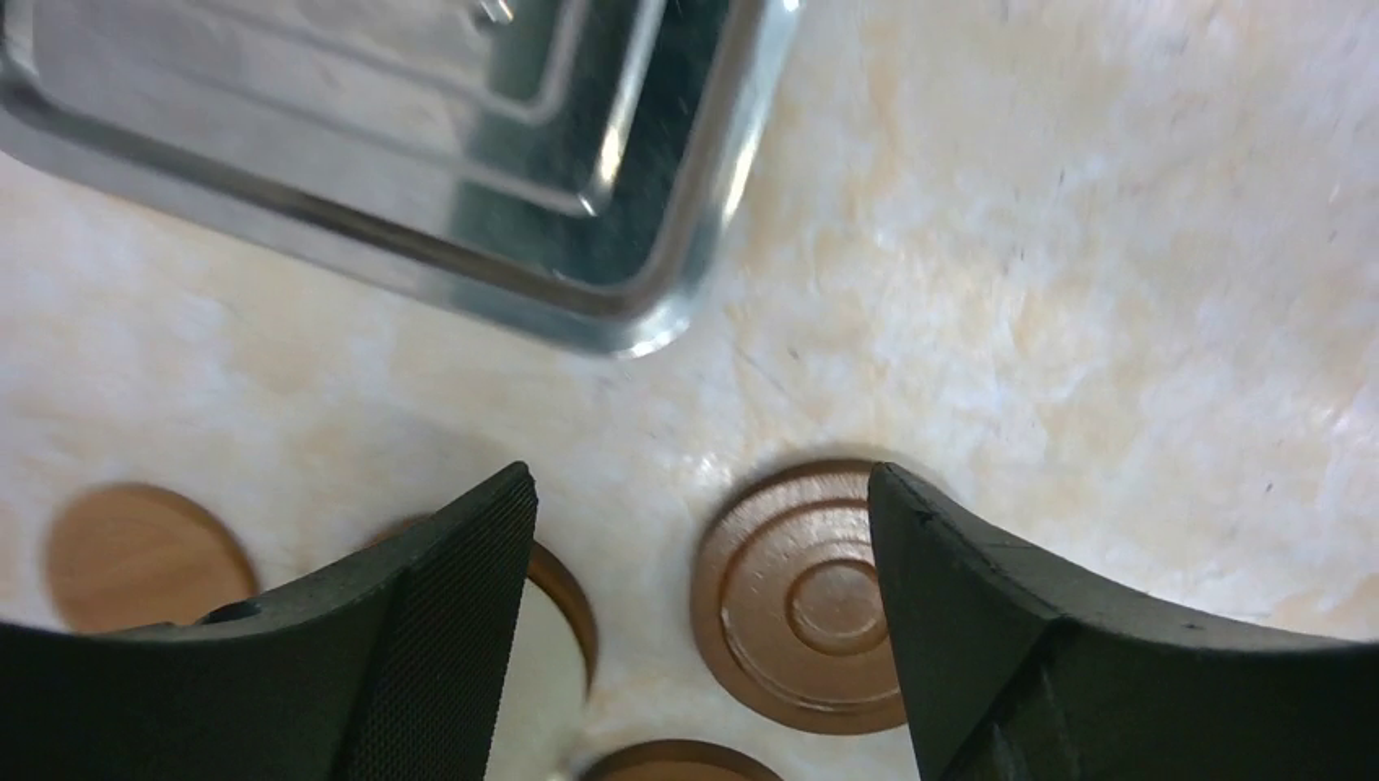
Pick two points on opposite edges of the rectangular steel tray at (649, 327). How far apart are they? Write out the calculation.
Physical size ≈ 23.0 cm
Edges: (70, 178), (747, 178)
Apparent size = 747 − 70 = 677 px
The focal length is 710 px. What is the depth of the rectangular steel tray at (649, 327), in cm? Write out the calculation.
Depth = focal length × physical size / apparent size = 710 × 23.0 / 677 = 24.1 cm
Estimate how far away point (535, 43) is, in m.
0.219
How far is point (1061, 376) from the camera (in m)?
0.234
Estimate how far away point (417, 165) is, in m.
0.234
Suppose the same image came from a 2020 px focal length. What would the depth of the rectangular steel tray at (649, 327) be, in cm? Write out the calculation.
Depth = focal length × physical size / apparent size = 2020 × 23.0 / 677 = 68.6 cm
